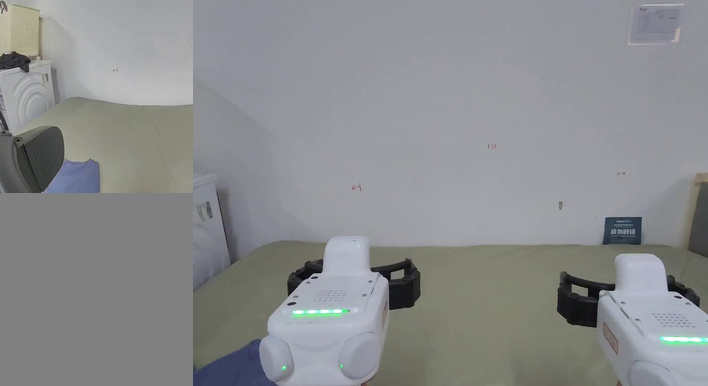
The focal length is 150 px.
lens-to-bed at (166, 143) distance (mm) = 637
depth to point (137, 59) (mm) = 1096
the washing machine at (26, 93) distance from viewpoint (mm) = 1067
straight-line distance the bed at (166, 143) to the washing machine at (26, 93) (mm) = 996
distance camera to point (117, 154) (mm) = 641
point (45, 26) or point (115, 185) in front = point (115, 185)
